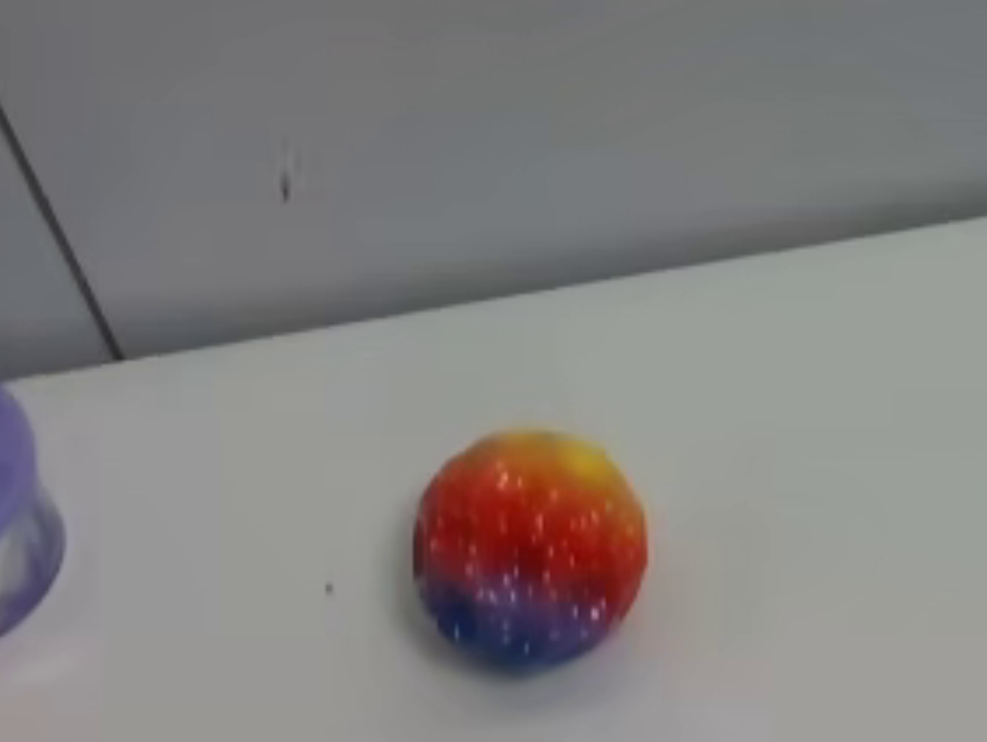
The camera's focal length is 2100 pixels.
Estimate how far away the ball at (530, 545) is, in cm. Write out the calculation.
Actual size ~ 6.7 cm
Endpoints: (530, 432), (530, 670)
Size in the image = 670 - 432 = 238 px
Distance = focal length * actual size / size in the image = 2100 * 6.7 / 238 = 59.1 cm
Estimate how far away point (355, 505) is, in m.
0.663
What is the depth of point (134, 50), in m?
0.611
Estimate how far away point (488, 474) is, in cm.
59.4
